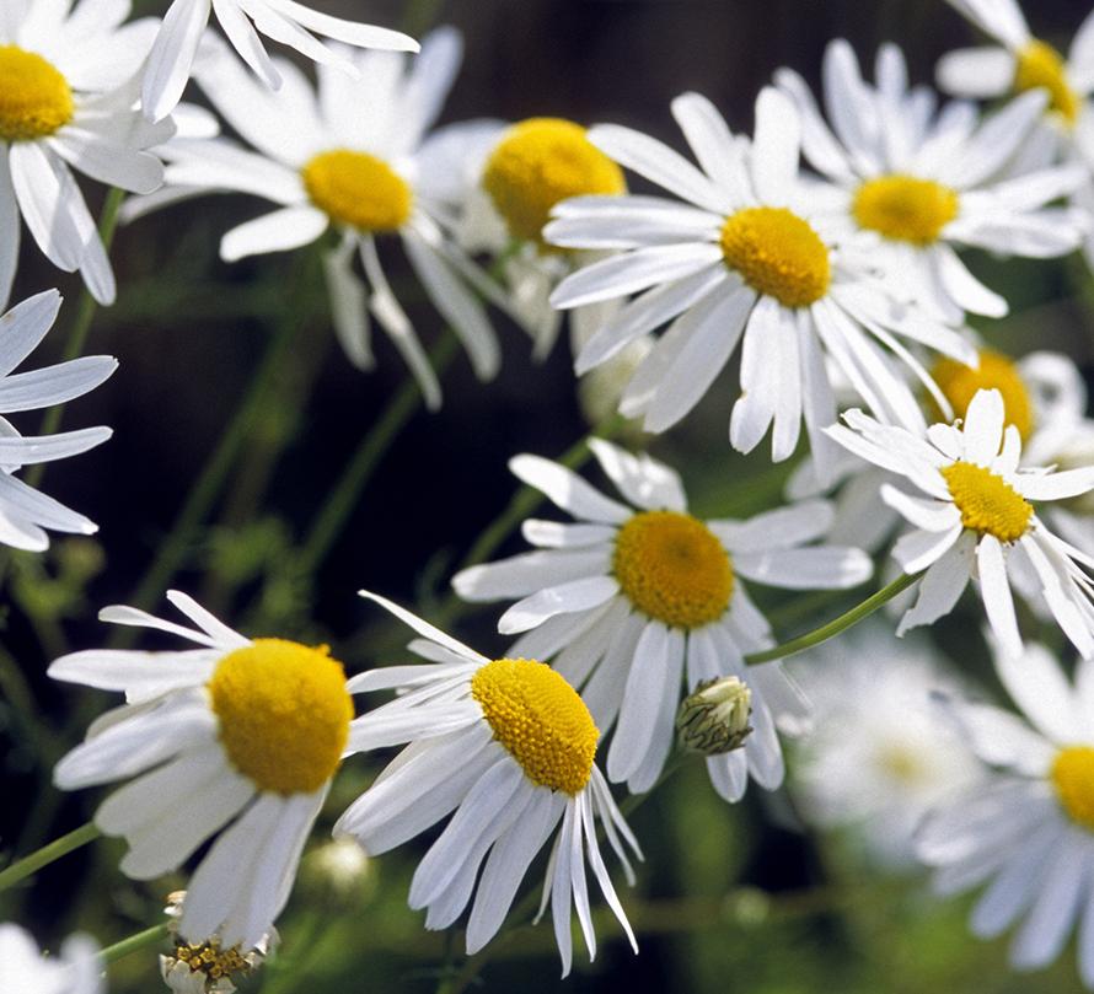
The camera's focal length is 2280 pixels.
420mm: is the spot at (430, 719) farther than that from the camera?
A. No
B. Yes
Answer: A.
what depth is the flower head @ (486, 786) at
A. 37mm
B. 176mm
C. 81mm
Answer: B.
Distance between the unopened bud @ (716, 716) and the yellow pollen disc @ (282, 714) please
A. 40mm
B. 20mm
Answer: A.
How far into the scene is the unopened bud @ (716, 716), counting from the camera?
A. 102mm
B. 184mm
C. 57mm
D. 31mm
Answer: B.
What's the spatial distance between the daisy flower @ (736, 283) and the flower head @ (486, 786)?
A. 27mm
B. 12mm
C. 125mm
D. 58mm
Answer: D.
